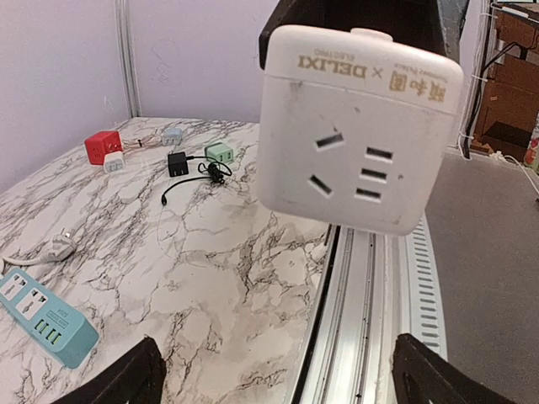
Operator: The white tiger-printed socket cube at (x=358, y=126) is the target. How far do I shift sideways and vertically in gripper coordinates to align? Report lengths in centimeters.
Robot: 2.1 right / 7.7 up
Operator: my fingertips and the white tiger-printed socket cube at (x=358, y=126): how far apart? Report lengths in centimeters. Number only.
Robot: 8.0
